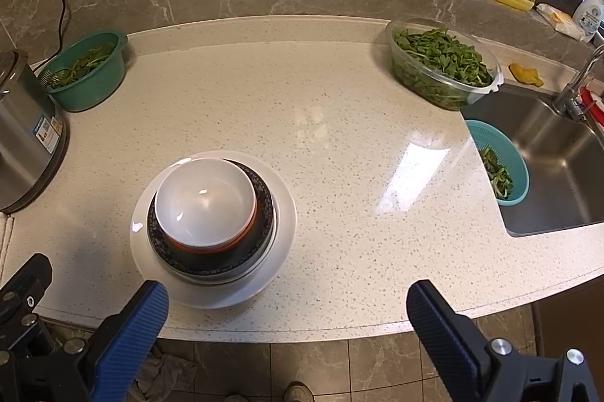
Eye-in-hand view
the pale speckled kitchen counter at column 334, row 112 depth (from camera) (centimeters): 51.1
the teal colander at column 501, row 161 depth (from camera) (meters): 0.713
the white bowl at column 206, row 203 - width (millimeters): 116
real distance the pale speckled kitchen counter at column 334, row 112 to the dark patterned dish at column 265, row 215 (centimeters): 25.9
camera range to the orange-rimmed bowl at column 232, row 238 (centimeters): 31.2
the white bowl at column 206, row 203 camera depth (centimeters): 36.2
